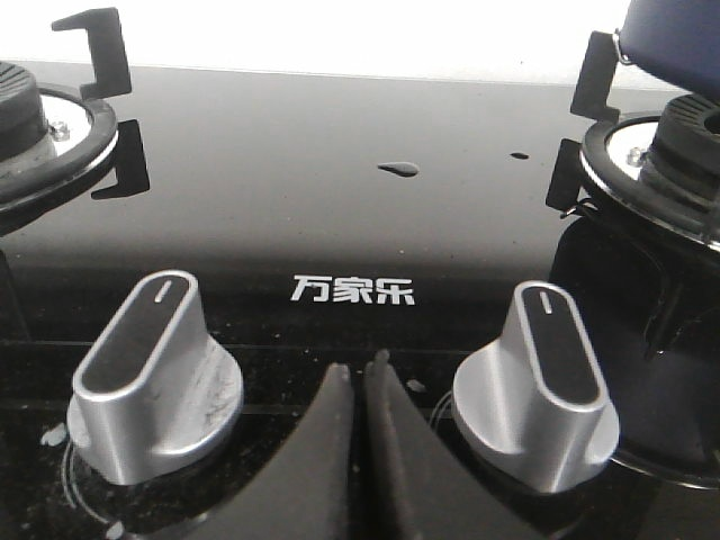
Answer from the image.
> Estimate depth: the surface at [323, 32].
506mm
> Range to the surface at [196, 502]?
136mm
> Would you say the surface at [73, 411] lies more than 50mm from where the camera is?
yes
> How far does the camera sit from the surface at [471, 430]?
136mm
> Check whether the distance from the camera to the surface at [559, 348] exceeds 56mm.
yes
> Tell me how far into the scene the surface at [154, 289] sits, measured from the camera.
139mm
